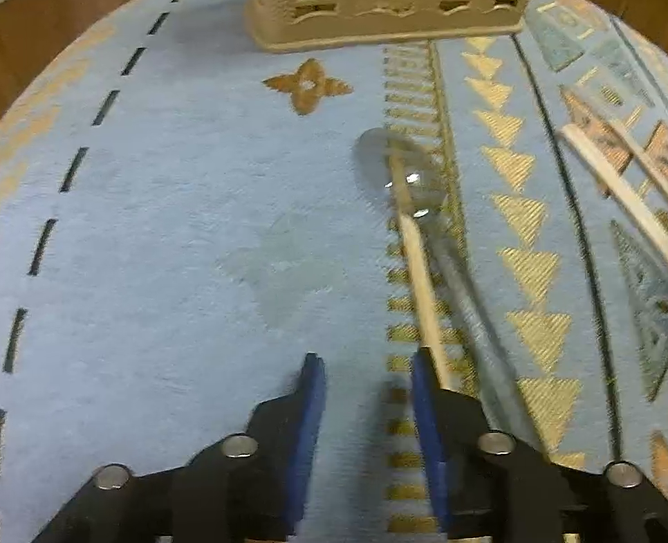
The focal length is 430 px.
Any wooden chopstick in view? yes
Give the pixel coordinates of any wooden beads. I can't see the wooden beads here.
